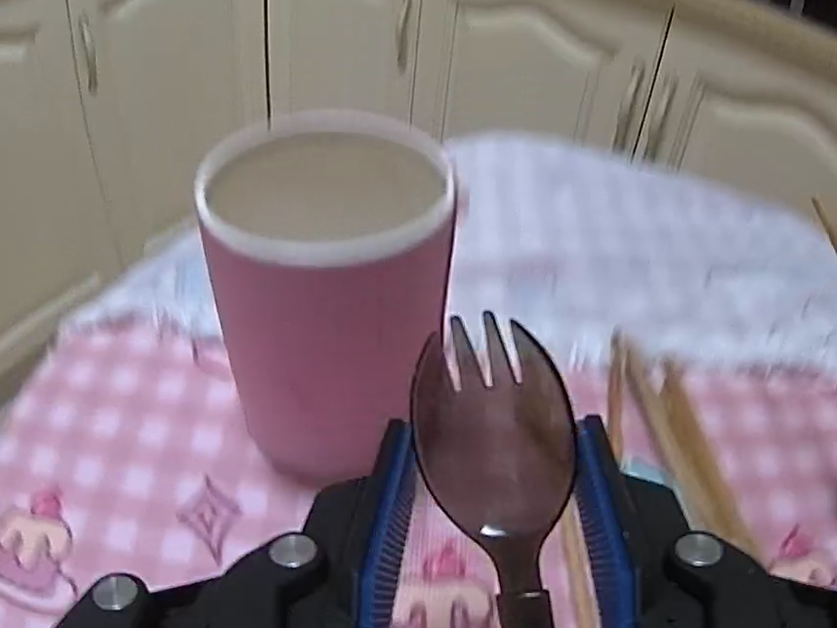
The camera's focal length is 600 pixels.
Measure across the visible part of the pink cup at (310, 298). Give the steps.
Physical span ≈ 7.1 cm
Edge pixels: (219, 318), (449, 268)
Apparent span = √((449 − 219)² + (318 − 268)²) = 235 px
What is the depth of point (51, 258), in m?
0.896
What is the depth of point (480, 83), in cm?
91.6
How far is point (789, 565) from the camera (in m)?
0.205
